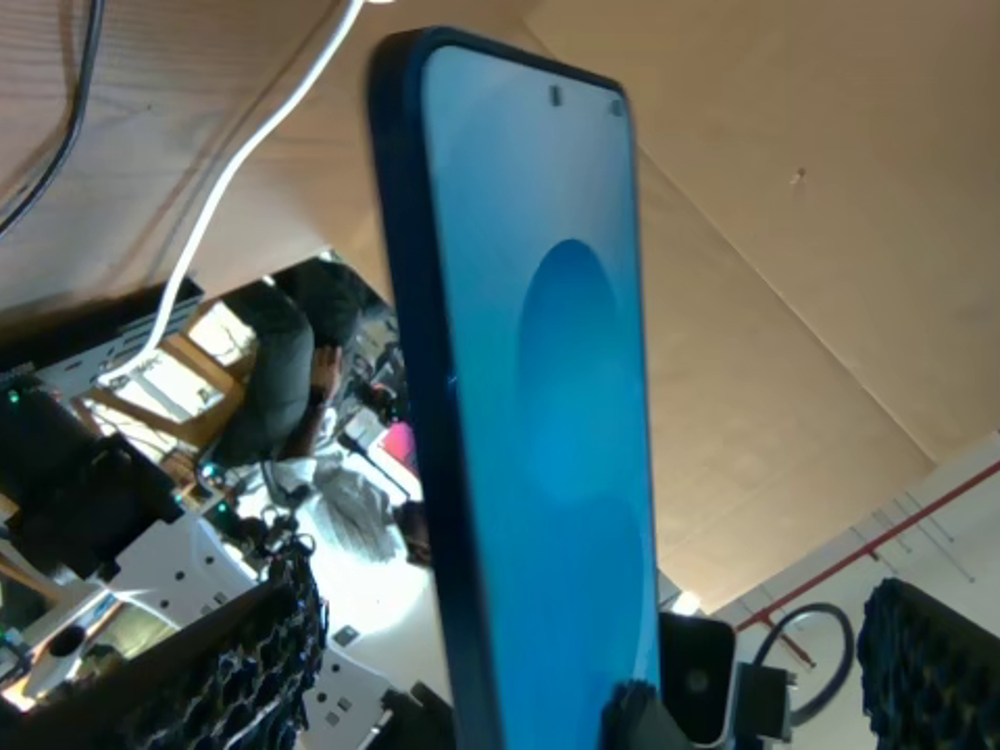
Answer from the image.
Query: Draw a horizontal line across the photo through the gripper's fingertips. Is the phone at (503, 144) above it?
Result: Yes.
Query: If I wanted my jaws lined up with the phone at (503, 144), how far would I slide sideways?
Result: 12 millimeters left.
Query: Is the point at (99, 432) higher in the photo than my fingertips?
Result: Yes.
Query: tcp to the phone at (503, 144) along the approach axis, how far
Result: 26 millimeters.
